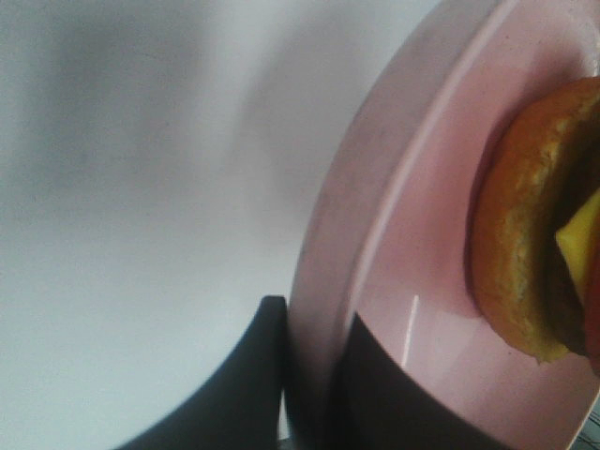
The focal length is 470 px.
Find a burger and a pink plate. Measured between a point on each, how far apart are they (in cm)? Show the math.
Burger: pixel (534, 225), depth ≈ 14.9 cm
Pink plate: pixel (412, 281), depth ≈ 14.9 cm
Offset in the image plane ≈ 4.2 cm
Depth offset = 14.9 - 14.9 = 0.0 cm
Total distance = sqrt(offset in the image plane^2 + depth offset^2) = sqrt(4.2^2 + 0.0^2) = 4.2 cm
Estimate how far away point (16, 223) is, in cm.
14.9
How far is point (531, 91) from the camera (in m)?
0.159
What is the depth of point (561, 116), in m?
0.148
